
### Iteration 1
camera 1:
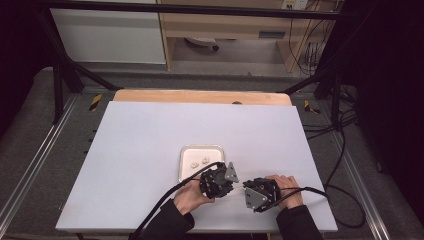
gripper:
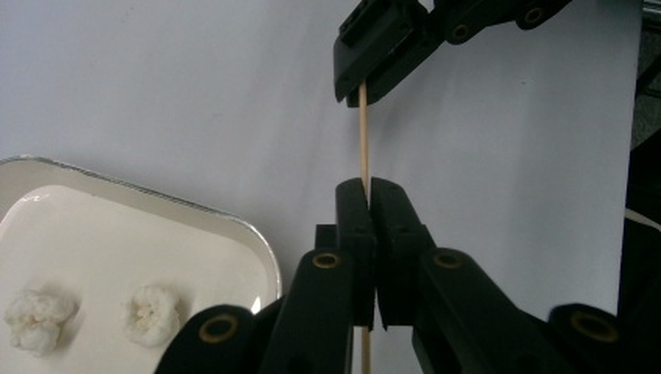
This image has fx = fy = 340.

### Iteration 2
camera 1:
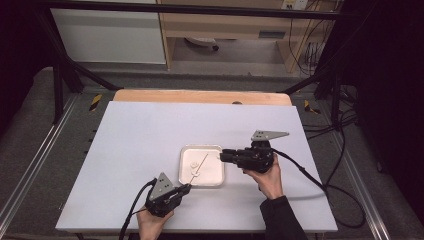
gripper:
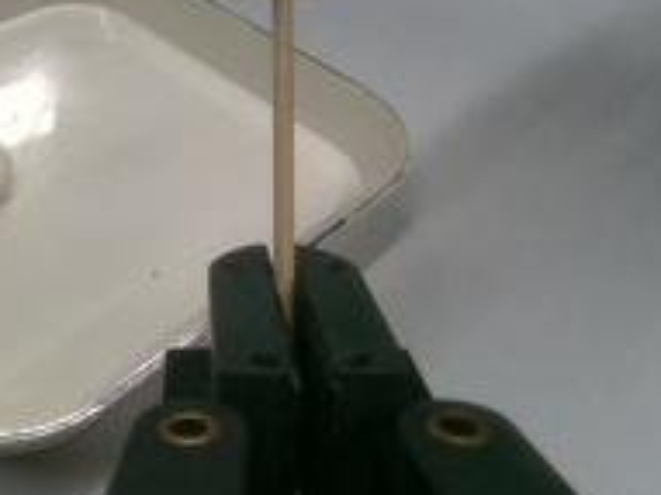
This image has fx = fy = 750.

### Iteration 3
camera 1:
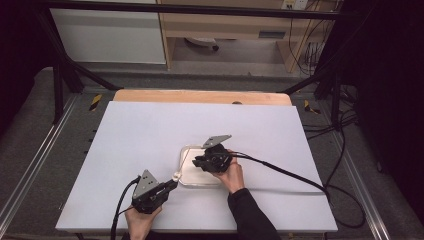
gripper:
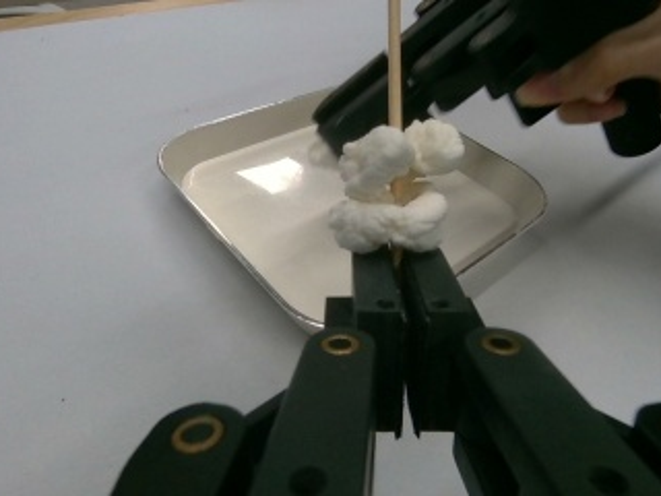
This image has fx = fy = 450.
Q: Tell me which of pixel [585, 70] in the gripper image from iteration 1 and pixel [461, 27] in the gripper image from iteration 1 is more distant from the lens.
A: pixel [585, 70] in the gripper image from iteration 1
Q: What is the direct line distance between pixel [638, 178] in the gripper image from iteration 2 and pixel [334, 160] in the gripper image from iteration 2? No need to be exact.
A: around 4 in
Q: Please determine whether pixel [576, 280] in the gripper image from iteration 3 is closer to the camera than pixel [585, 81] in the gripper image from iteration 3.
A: no
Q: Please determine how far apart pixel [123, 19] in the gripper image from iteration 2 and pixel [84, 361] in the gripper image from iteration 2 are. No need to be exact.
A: around 6 in
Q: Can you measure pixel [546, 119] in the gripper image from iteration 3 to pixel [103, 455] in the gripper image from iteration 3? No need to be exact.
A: around 13 in
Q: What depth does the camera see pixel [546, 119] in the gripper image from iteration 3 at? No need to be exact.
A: around 12 in
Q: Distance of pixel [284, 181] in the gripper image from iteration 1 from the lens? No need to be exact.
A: around 6 in
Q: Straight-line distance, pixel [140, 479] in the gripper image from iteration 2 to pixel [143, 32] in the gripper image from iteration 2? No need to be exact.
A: around 8 in
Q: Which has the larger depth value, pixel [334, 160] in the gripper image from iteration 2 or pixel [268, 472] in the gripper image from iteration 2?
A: pixel [334, 160] in the gripper image from iteration 2
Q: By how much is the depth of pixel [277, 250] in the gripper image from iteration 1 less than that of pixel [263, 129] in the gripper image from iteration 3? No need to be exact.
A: 4 in
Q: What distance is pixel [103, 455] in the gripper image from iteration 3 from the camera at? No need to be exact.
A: around 5 in
